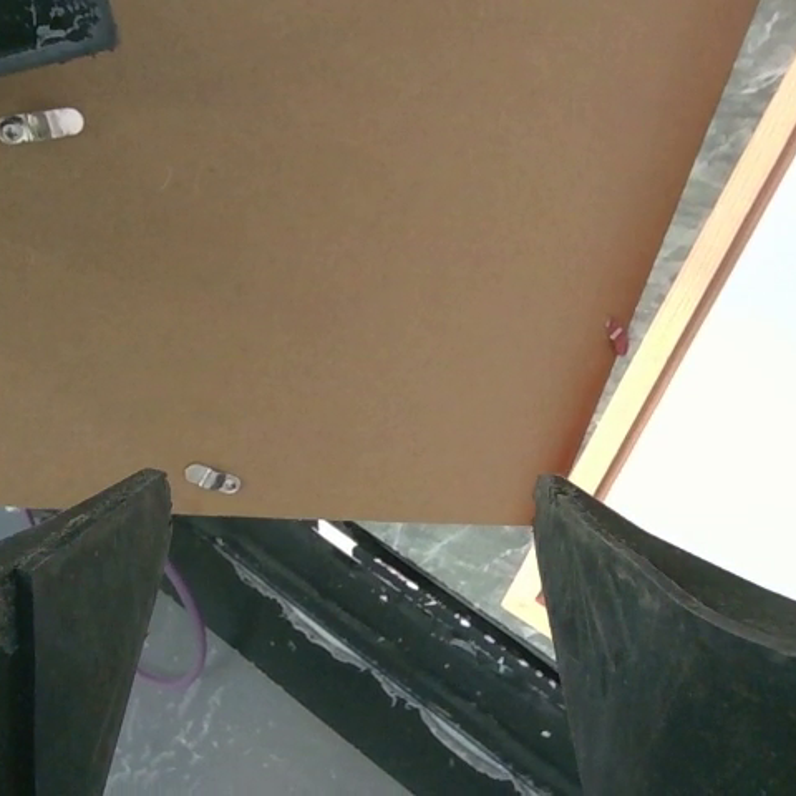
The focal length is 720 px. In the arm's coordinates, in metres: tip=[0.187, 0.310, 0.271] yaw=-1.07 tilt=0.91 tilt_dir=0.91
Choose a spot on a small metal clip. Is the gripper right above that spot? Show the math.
Small metal clip: pixel (219, 481)
Where the gripper would land: (588, 407)
Error right in the picture ≈ -0.105 m
Error up in the picture ≈ -0.021 m
Picture right, in the arm's axes = (cos(yaw), sin(yaw)) = (cos(-1.07), sin(-1.07)) = (0.480, -0.877)
Picture up, in the arm's axes = (-sin(yaw), cos(yaw)) = (0.877, 0.480)
Move = error right * picture right + error up * picture up = -0.105 * (0.480, -0.877) + (-0.021) * (0.877, 0.480) = (-0.069, 0.082) m
Goal = tip + move = (0.187, 0.310) + (-0.069, 0.082) = (0.118, 0.392) m
Length of the move = sqrt((-0.069)^2 + 0.082^2) = 0.107 m
Lined up (within 0.02 m)? 0.107 >= 0.02, so no
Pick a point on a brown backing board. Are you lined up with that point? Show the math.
Brown backing board: pixel (282, 282)
Where the gripper would land: (588, 407)
Error right in the picture ≈ -0.076 m
Error up in the picture ≈ 0.052 m
Picture right, in the arm's axes = (cos(yaw), sin(yaw)) = (cos(-1.07), sin(-1.07)) = (0.480, -0.877)
Picture up, in the arm's axes = (-sin(yaw), cos(yaw)) = (0.877, 0.480)
Move = error right * picture right + error up * picture up = -0.076 * (0.480, -0.877) + 0.052 * (0.877, 0.480) = (0.009, 0.092) m
Goal = tip + move = (0.187, 0.310) + (0.009, 0.092) = (0.196, 0.402) m
Length of the move = sqrt(0.009^2 + 0.092^2) = 0.092 m
Lined up (within 0.02 m)? 0.092 >= 0.02, so no
